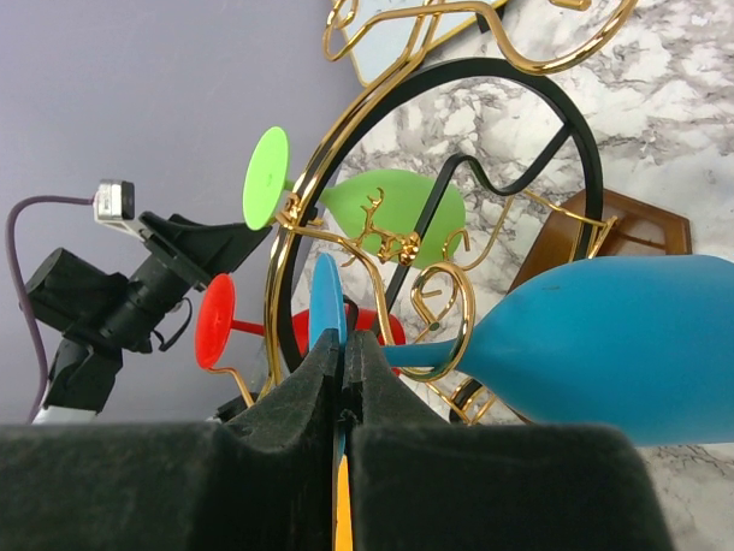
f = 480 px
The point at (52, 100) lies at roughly 65.0 centimeters from the camera.
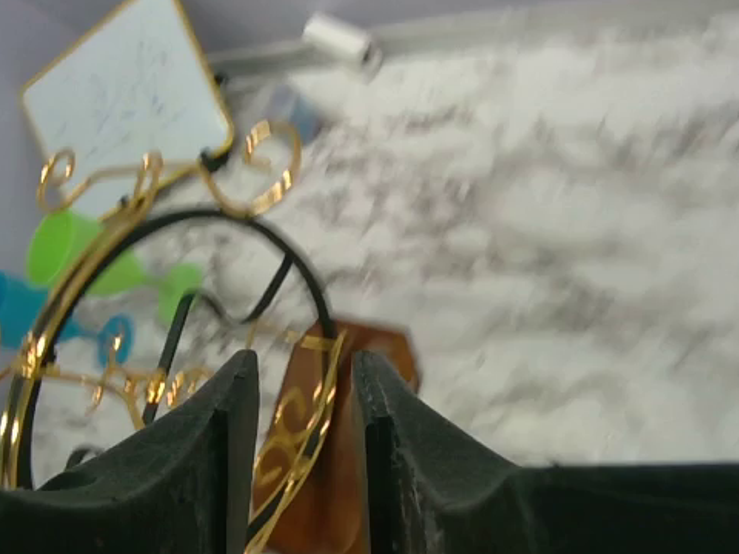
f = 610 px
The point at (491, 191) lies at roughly 52.4 centimeters from the camera.
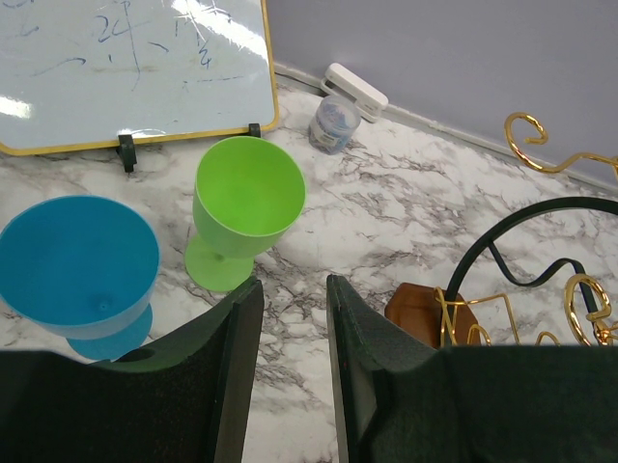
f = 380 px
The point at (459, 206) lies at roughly 58.9 centimeters from the camera.
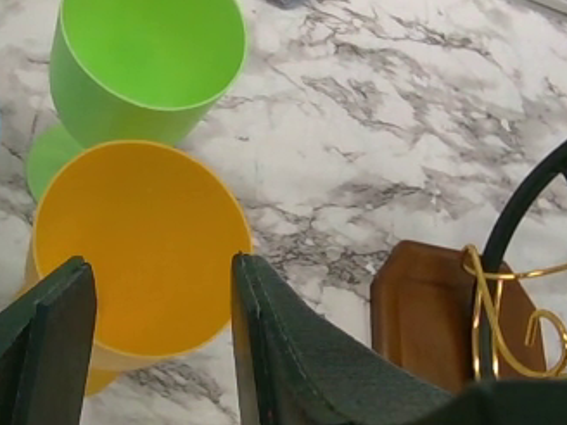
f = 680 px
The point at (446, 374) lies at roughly 46.3 centimeters from the camera.
